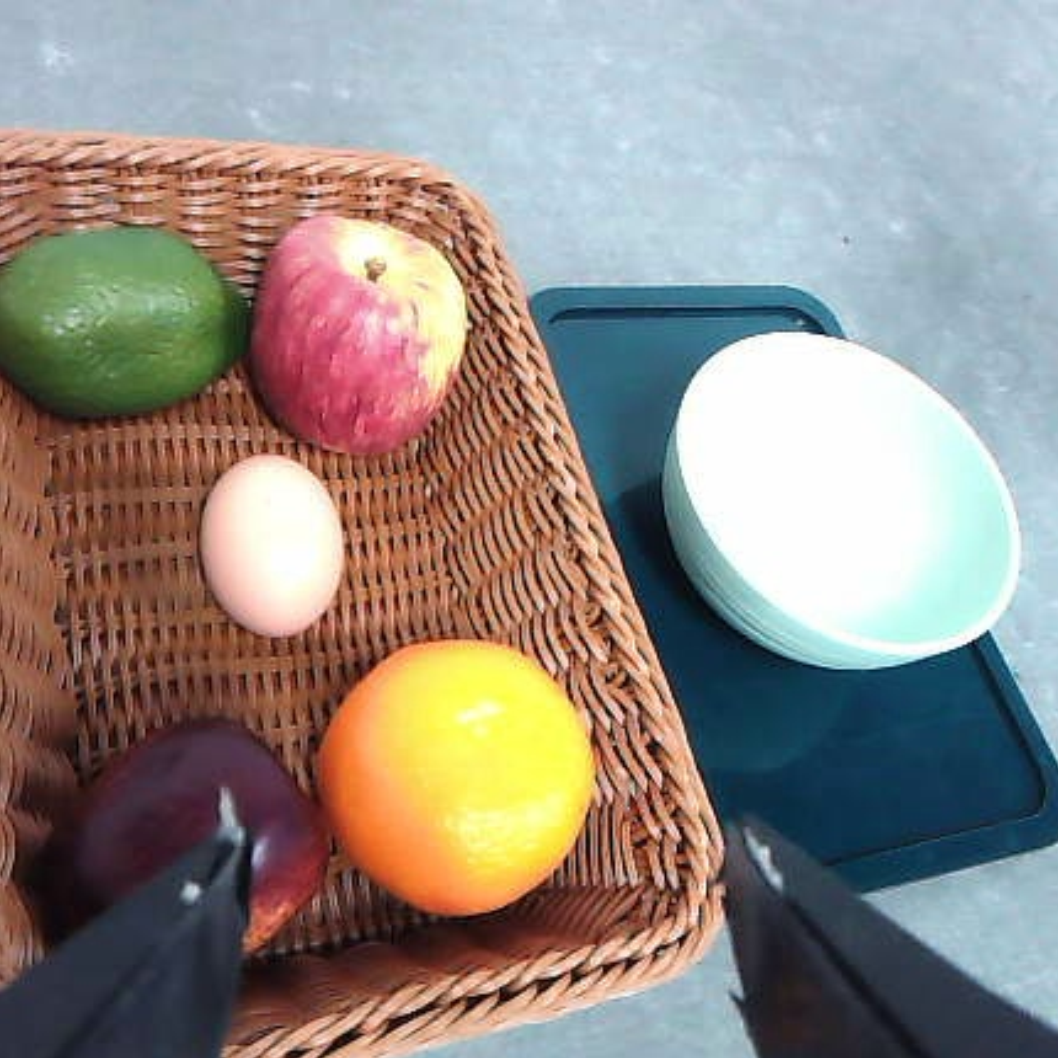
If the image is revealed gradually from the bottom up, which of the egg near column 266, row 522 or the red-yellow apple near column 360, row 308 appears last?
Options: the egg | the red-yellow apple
the red-yellow apple
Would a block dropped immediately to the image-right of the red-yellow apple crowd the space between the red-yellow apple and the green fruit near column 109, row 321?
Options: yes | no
no
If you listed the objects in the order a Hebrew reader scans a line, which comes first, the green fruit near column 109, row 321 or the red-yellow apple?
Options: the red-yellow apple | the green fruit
the red-yellow apple
